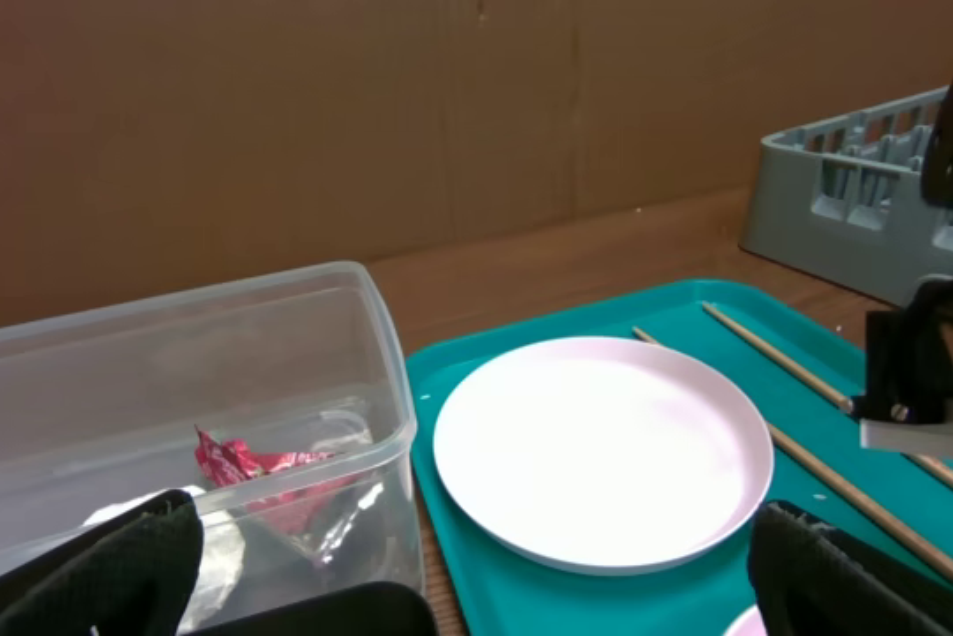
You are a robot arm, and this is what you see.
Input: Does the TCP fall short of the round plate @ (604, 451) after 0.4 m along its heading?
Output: no
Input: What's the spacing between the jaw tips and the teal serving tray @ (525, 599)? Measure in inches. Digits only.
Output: 7.8
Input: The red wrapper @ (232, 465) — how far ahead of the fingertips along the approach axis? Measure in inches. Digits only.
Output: 7.8
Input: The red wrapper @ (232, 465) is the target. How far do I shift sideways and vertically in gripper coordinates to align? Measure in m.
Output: left by 0.146 and down by 0.155
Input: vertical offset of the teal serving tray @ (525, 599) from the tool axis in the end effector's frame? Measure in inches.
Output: down by 6.3
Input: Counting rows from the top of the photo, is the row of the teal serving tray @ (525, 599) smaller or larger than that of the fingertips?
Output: larger
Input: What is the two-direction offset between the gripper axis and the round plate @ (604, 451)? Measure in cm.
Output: right by 7.5 and down by 14.5
